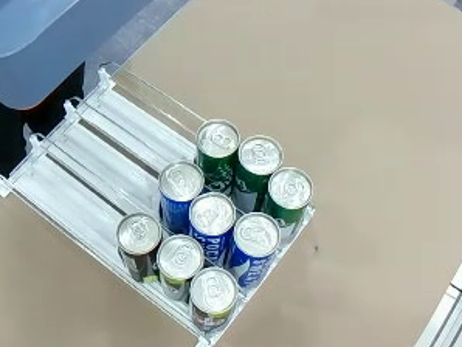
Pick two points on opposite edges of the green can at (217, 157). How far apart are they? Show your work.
Physical size ≈ 4.5 cm
Endpoints: (197, 157), (236, 157)
Apparent size = 236 - 197 = 39 px
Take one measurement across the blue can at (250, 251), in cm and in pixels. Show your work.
Physical size ≈ 4.7 cm
Endpoints: (232, 248), (275, 255)
Apparent size = √((275 - 232)² + (255 - 248)²) = 44 px
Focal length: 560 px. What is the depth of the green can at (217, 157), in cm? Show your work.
Depth = focal length · physical size / apparent size = 560 · 4.5 / 39 = 64.6 cm
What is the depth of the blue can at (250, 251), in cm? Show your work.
Depth = focal length · physical size / apparent size = 560 · 4.7 / 44 = 59.8 cm
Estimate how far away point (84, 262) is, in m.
0.740
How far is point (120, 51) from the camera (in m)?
2.012
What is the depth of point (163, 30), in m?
0.884
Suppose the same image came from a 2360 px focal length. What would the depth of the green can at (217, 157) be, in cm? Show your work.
Depth = focal length · physical size / apparent size = 2360 · 4.5 / 39 = 272.3 cm
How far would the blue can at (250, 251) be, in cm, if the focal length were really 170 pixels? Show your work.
Depth = focal length · physical size / apparent size = 170 · 4.7 / 44 = 18.2 cm
